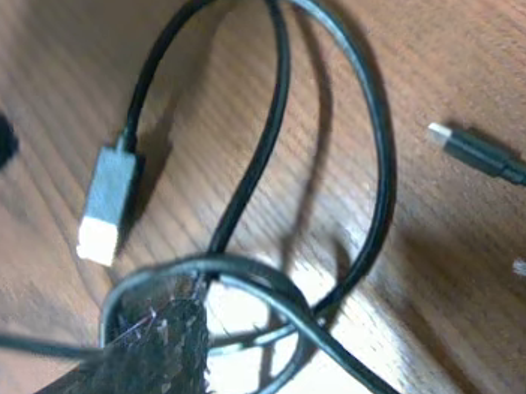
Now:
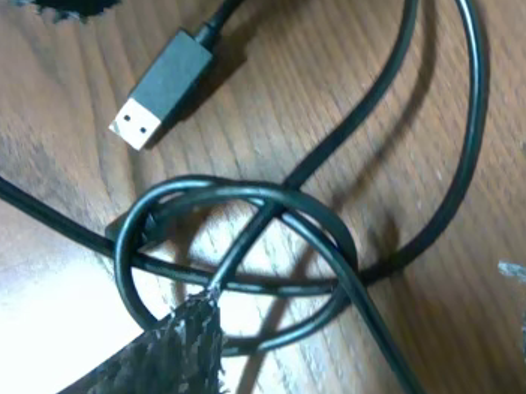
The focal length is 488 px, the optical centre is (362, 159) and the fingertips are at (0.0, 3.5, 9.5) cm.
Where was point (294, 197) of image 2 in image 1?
[220, 259]
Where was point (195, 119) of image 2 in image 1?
[147, 214]
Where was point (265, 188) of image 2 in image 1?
[199, 259]
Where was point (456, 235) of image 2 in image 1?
[398, 234]
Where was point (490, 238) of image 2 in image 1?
[432, 226]
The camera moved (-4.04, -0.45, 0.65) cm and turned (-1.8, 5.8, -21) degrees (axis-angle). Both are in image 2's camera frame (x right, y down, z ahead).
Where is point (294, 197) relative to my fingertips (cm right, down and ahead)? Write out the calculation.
Same point in image 1: (220, 259)
Lens distortion: small
With the camera's turn undone = (220, 259) rotated by (1.8, -5.8, 21) degrees = (141, 178)
Parallax in x = 141 - 294 = -153 px
Pixels from centre = 141 - 362 = -221 px
Depth = (focal length * move right - pixels from centre * move ahead) / parallax = (488 * (-4.04) - (-221) * 0.65) / (-153) = (-1971.52 - (-143.65)) / (-153) = -1827.87 / (-153) = 11.9 cm
Right of the camera = (x - centre x) * depth / focal length = (294 - 362) * 11.9 / 488 = -1.7 cm
Down from the camera = (y - centre y) * depth / focal length = (197 - 159) * 11.9 / 488 = 0.9 cm
From the fingertips = (right, down, depth) - fingertips = (-1.7, 0.9, 11.9) - (0.0, 3.5, 9.5) = (-1.7, -2.6, 2.4) cm
Between the fingers? no
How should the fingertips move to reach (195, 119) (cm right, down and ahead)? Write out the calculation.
Same point in image 1: (147, 214)
Lens distortion: small
With the camera's turn undone = (147, 214) rotated by (1.8, -5.8, 21) degrees = (83, 107)
Parallax in x = 83 - 195 = -112 px
Pixels from centre = 83 - 362 = -279 px
Depth = (focal length * move right - pixels from centre * move ahead) / parallax = (488 * (-4.04) - (-279) * 0.65) / (-112) = (-1971.52 - (-181.35)) / (-112) = -1790.17 / (-112) = 16.0 cm
Right of the camera = (x - centre x) * depth / focal length = (195 - 362) * 16.0 / 488 = -5.5 cm
Down from the camera = (y - centre y) * depth / focal length = (119 - 159) * 16.0 / 488 = -1.3 cm
From the fingertips = (right, down, depth) - fingertips = (-5.5, -1.3, 16.0) - (0.0, 3.5, 9.5) = (-5.5, -4.8, 6.5) cm
Between the fingers? no
